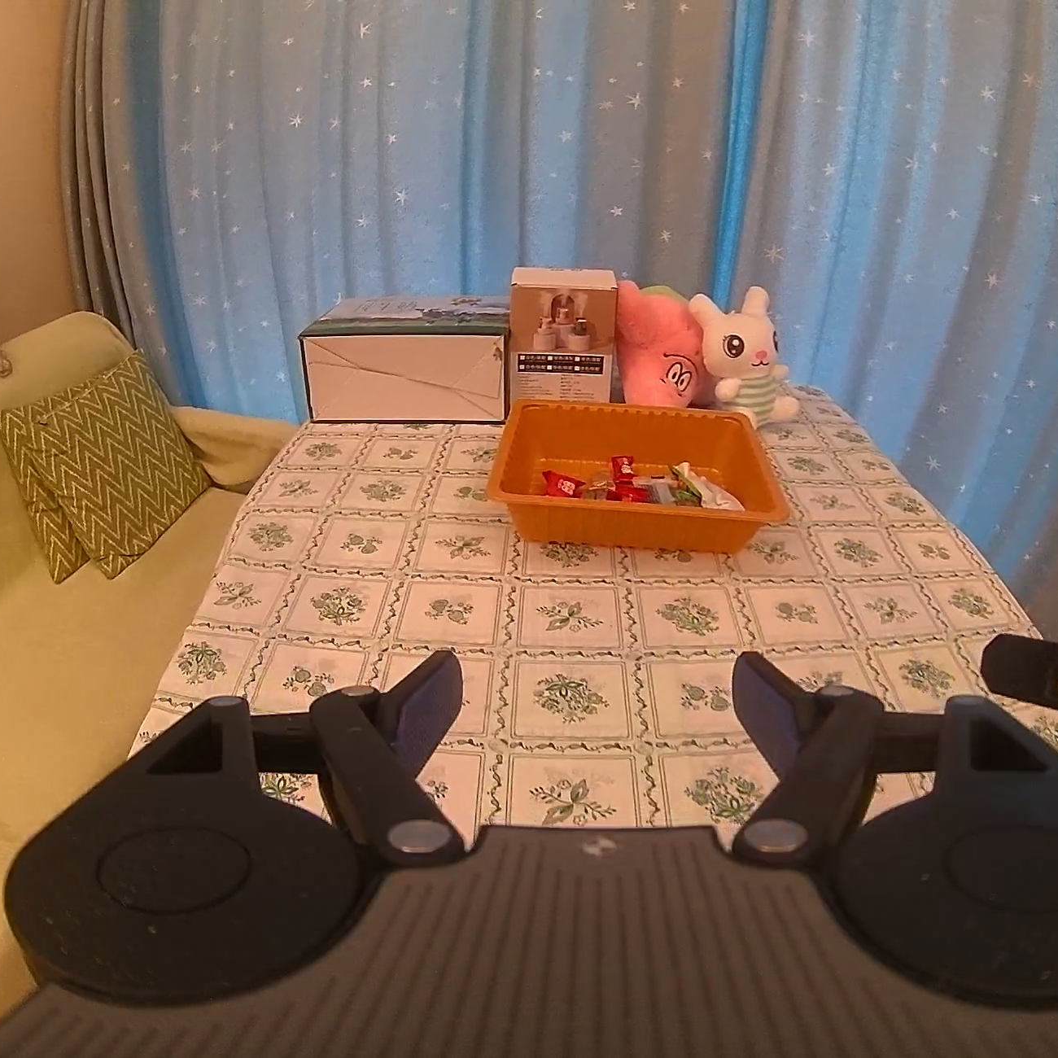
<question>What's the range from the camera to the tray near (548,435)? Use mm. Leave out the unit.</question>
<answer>703</answer>
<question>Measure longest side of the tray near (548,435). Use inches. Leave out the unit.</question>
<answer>11</answer>
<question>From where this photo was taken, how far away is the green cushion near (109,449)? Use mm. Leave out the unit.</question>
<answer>942</answer>
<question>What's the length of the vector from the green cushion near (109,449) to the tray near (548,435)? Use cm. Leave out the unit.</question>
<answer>97</answer>
